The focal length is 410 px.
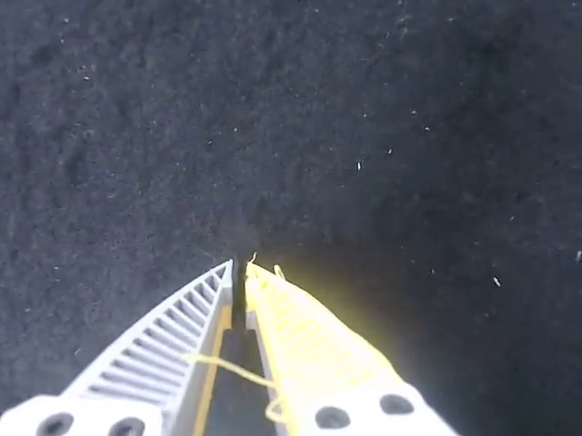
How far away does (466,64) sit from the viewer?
134 mm

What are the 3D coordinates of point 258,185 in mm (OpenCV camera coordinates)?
(-7, -9, 132)

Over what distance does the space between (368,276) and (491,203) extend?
0.150 ft

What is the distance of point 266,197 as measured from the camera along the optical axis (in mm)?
132

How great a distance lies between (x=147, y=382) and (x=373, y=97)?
0.104m

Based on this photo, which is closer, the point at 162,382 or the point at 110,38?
the point at 162,382

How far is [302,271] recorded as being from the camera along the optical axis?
0.430 feet

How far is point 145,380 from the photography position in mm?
82

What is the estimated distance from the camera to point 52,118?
0.134m

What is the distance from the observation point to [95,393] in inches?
3.08

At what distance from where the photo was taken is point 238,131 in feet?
0.437

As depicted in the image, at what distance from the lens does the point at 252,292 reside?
0.368 feet

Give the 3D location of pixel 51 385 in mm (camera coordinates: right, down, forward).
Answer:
(-72, 54, 130)

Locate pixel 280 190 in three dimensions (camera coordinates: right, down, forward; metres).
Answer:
(0.000, -0.007, 0.132)

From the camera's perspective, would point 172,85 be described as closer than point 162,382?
No

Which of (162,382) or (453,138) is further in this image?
(453,138)

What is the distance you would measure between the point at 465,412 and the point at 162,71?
0.474 feet

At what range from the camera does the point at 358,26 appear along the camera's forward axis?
5.30 inches

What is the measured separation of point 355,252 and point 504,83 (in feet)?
0.239

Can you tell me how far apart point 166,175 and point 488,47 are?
112mm

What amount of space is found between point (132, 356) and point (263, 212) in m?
0.059
